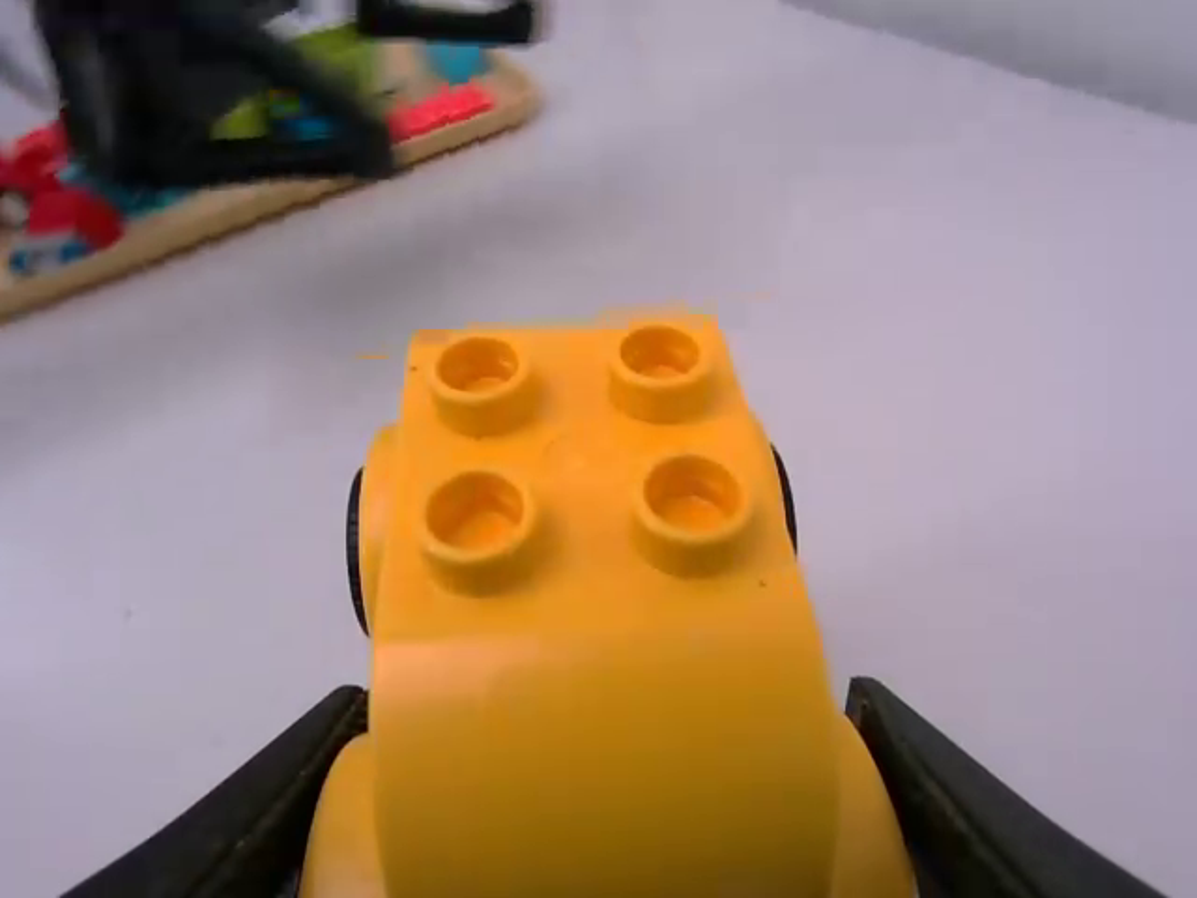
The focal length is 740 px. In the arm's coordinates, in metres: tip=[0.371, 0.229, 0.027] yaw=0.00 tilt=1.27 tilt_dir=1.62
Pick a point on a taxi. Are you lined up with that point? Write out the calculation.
Taxi: at (599, 618)
Where the gripper would land if lowered straight down: (606, 726)
Error right in the picture ~ 0.005 m
Error up in the picture ~ -0.009 m, after correcting for the viewing angle (in raw pixels, the point is above the landing spot)
Picture right, in the arm's axes = (cos(yaw), sin(yaw)) = (cos(0.00), sin(0.00)) = (1.000, 0.000)
Picture up, in the arm's axes = (-sin(yaw), cos(yaw)) = (0.000, 1.000)
Move = error right * picture right + error up * picture up = 0.005 * (1.000, 0.000) + (-0.009) * (0.000, 1.000) = (0.005, -0.009) m
New position = tip + move = (0.371, 0.229) + (0.005, -0.009) = (0.376, 0.220) m
Distance to move = sqrt(0.005**2 + (-0.009)**2) = 0.010 m
Lined up (within 0.02 m)? 0.010 < 0.02, so yes
